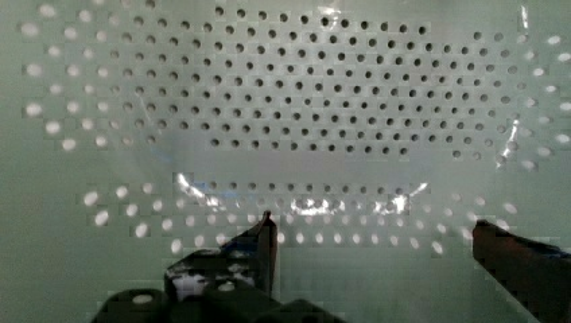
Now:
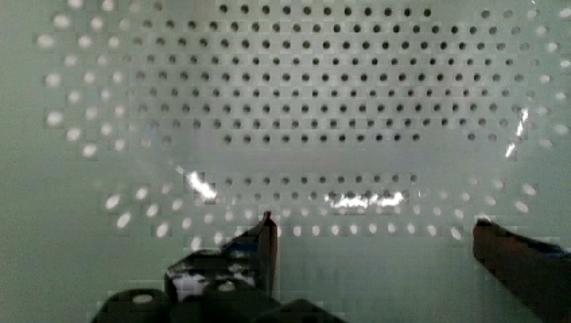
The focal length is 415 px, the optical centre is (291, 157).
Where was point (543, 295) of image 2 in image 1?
on the gripper
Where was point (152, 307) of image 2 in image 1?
on the gripper
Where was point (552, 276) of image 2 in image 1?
on the gripper
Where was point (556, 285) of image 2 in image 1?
on the gripper
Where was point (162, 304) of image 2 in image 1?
on the gripper
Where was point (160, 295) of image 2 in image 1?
on the gripper
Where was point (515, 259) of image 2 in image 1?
on the gripper
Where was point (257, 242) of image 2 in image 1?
on the gripper
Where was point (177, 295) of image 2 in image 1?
on the gripper
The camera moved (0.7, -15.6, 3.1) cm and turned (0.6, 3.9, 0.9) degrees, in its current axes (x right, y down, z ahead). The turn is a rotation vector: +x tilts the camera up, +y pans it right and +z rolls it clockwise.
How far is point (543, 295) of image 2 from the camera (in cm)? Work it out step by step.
Same point in image 1: it moves with the camera, so can't triangulate
Depth ≈ 12.6 cm
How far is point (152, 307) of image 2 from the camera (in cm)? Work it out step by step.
Same point in image 1: it moves with the camera, so can't triangulate
Depth ≈ 9.3 cm
